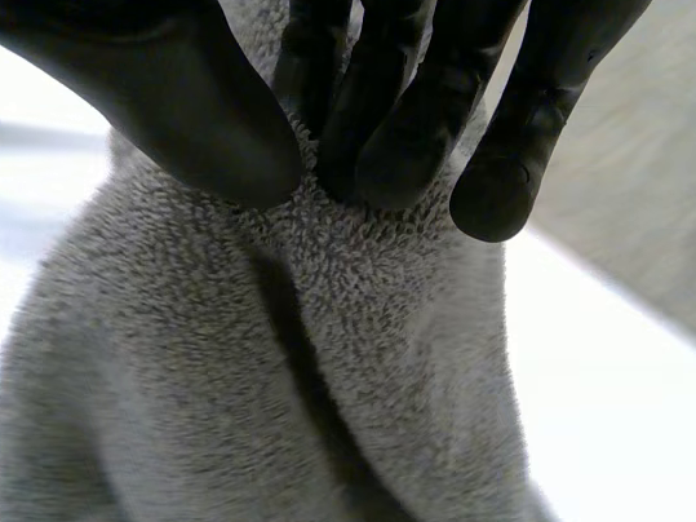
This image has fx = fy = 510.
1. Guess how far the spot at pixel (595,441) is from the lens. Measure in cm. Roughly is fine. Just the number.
42
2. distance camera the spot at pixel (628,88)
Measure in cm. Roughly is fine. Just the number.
72
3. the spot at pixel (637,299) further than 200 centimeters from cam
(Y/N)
N
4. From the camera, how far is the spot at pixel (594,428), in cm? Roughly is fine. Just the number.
44
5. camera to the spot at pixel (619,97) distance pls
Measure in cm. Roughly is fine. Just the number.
73
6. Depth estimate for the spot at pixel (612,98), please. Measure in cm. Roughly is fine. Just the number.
73
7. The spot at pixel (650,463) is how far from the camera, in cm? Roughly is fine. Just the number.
42
